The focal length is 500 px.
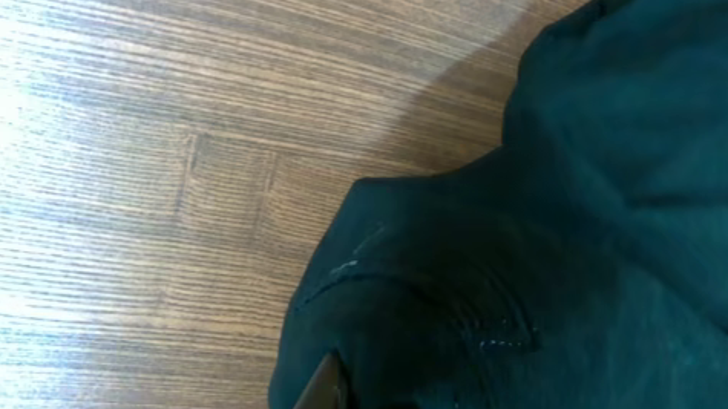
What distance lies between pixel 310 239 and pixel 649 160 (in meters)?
0.179

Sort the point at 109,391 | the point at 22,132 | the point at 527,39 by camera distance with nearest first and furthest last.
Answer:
the point at 22,132 → the point at 109,391 → the point at 527,39

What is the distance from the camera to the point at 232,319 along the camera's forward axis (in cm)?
24.3

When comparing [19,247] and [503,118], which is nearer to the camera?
[19,247]

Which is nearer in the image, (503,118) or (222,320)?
(222,320)

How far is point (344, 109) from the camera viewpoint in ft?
0.781

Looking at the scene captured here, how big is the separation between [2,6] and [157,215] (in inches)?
3.99

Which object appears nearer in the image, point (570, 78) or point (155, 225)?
point (155, 225)

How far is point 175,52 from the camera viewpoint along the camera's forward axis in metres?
0.213

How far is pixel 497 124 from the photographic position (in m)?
0.262

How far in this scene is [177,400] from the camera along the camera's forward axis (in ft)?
0.796

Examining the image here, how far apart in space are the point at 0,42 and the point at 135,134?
6.0 cm

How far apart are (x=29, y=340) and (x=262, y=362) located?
0.342ft

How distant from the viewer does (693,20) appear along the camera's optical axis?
247mm

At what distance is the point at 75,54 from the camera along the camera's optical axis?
0.666 feet

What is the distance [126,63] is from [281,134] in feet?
0.235

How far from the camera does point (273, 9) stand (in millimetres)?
221

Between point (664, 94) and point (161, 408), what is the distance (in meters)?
0.295

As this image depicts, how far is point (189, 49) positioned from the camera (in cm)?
21.4

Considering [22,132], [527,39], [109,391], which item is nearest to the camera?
[22,132]

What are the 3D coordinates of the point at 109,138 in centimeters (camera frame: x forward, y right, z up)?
(21.2, -10.9, 2.8)

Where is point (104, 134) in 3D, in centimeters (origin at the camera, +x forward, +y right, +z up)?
(21.2, -11.1, 3.0)

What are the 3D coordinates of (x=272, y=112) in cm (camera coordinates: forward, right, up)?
(22.9, -4.2, 4.2)
